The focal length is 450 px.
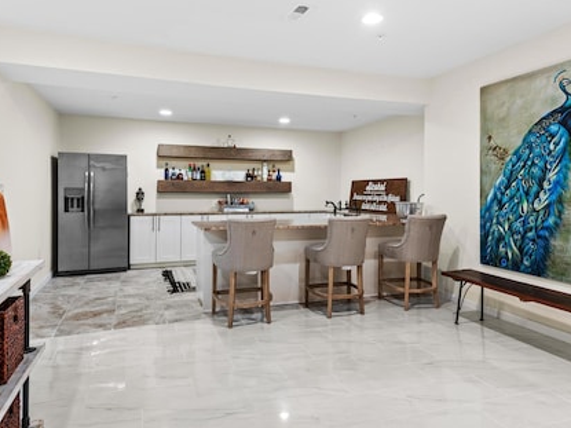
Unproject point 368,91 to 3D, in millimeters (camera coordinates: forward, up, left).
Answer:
(5221, 1430, -971)

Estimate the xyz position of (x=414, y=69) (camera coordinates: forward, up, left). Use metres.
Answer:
(5.06, 1.64, -1.47)

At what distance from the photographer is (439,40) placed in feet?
13.6

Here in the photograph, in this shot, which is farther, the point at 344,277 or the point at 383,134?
the point at 383,134

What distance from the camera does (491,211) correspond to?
4.50 meters

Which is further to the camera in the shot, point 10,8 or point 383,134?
point 383,134

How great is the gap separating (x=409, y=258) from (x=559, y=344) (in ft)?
5.28

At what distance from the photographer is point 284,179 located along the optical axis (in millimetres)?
8871

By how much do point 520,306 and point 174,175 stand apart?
5.95 meters

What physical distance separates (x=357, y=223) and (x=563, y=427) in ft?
8.37

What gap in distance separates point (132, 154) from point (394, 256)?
5.05 metres

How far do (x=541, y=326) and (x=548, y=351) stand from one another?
51 cm

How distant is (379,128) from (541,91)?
12.5 feet

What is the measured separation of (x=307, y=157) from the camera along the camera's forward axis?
8986 mm

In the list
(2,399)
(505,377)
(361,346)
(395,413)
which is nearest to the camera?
(2,399)

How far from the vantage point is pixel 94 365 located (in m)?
3.38

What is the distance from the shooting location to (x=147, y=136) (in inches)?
313

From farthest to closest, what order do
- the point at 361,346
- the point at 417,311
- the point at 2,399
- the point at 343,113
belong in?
the point at 343,113
the point at 417,311
the point at 361,346
the point at 2,399

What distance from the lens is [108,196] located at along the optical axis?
6.98 meters

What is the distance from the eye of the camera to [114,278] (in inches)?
263

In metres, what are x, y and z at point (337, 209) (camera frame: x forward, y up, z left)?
(8.65, 0.08, -1.02)

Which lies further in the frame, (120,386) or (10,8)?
(10,8)

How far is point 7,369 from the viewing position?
1.88 m
